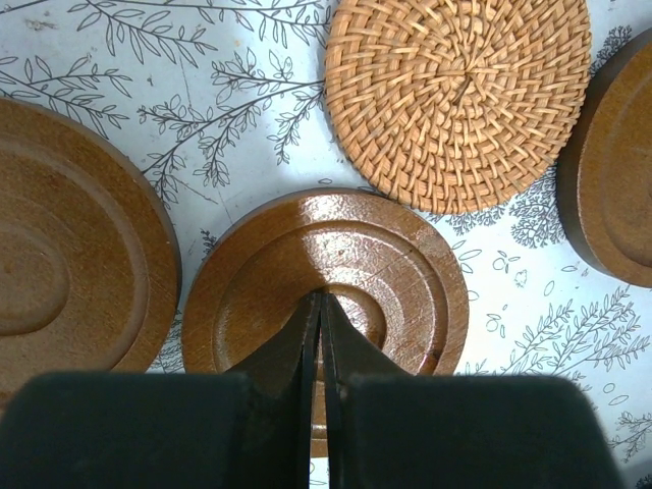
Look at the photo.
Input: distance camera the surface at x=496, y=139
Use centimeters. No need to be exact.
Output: Looks like 14 centimeters.
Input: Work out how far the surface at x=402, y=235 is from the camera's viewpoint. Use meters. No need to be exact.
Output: 0.14 meters.
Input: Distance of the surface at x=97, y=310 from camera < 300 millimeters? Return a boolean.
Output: true
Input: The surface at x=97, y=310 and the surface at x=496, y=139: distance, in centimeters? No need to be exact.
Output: It comes to 15 centimeters.
